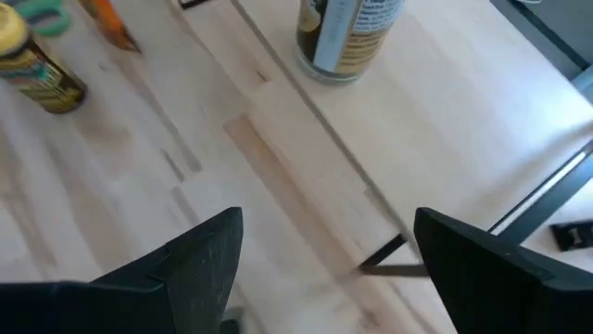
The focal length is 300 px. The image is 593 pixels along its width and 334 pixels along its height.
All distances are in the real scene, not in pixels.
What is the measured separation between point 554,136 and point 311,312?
25.8 cm

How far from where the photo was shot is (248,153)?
34.4 centimetres

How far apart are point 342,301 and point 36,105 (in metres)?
0.396

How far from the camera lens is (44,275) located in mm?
280

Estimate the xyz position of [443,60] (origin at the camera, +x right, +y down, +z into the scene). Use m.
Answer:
(0.111, -0.085, 0.234)

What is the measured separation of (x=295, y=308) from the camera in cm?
29.9

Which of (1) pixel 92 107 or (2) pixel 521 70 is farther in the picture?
(1) pixel 92 107

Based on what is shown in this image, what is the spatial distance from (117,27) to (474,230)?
0.387m

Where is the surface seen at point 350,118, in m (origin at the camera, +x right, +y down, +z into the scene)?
(0.034, -0.035, 0.208)

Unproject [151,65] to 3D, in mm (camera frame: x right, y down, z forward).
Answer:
(-184, -126, 364)

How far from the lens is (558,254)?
0.352 metres

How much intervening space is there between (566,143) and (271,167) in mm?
264

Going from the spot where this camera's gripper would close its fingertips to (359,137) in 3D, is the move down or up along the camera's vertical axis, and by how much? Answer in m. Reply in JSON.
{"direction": "up", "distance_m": 0.040}

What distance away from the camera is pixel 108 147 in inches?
12.81

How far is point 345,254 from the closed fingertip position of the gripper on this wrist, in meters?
0.228

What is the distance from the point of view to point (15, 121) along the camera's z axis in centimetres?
32.2

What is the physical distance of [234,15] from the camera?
1.325 feet

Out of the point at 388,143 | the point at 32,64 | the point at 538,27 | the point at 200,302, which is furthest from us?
the point at 538,27

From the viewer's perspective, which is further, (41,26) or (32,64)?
(41,26)

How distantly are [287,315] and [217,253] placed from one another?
0.247 metres

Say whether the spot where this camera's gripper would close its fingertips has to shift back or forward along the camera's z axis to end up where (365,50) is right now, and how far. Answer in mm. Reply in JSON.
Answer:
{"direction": "forward", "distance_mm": 73}

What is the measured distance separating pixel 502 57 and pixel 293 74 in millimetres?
174

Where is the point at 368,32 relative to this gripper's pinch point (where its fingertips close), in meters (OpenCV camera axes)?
(0.026, -0.094, 0.057)

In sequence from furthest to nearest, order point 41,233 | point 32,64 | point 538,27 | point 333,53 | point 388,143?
point 538,27
point 41,233
point 32,64
point 388,143
point 333,53

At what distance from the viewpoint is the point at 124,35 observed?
13.37 inches

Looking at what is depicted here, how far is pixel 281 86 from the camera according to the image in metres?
0.378
